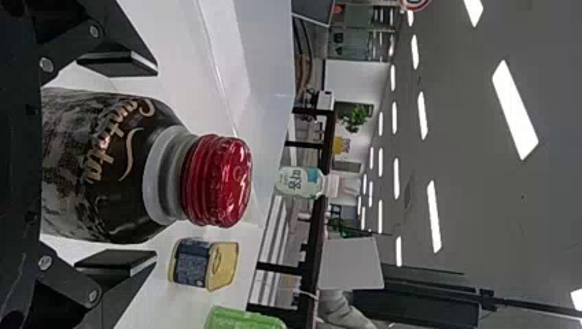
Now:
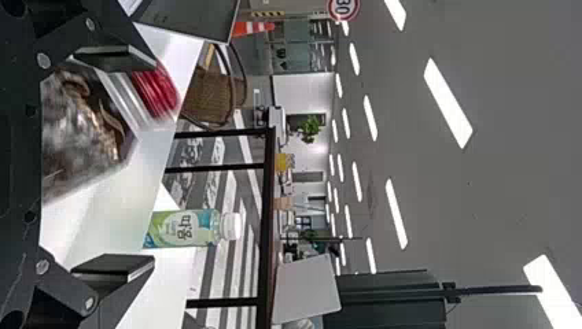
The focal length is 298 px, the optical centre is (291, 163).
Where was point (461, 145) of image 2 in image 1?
[522, 156]
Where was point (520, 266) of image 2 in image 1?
[567, 291]
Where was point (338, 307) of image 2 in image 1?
[381, 285]
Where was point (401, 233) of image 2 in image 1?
[436, 237]
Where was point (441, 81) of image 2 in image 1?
[511, 87]
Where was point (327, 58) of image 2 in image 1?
[384, 47]
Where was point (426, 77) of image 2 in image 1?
[494, 80]
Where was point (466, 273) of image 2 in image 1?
[500, 287]
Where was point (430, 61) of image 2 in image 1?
[502, 63]
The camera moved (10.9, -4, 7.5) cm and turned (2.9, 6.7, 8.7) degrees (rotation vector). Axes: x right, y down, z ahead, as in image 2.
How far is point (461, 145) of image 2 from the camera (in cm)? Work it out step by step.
Same point in image 1: (522, 156)
Lens distortion: small
Without the rotation = (522, 156) rotated by (-2.9, -6.7, -8.7) degrees = (468, 141)
Shift in x = 468 - 461 = 7 px, too small to triangulate
Depth by eye ≈ 286.5 cm
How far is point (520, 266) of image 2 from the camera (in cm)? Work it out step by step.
Same point in image 1: (567, 291)
Lens distortion: small
Without the rotation = (567, 291) rotated by (-2.9, -6.7, -8.7) degrees = (528, 258)
Shift in x = 528 - 520 = 8 px, too small to triangulate
Depth by eye ≈ 214.9 cm
